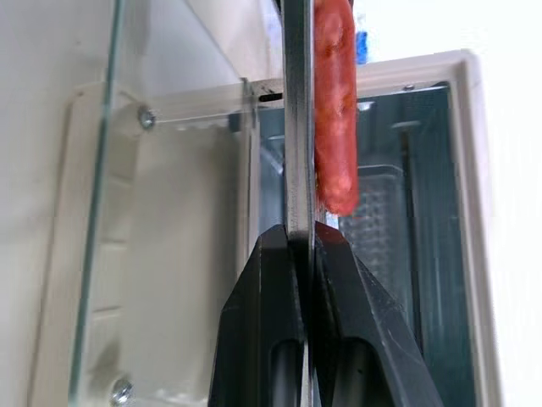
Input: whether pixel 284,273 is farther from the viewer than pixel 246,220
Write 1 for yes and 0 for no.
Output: 0
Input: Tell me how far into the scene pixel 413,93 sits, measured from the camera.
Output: Somewhere near 9.7 inches.
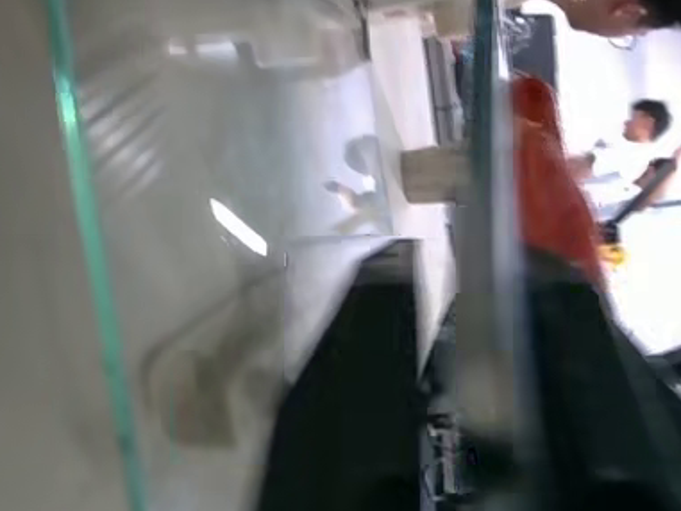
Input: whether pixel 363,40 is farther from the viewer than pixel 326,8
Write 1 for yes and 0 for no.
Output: 1
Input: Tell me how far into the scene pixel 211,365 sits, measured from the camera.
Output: Somewhere near 7.5 inches.
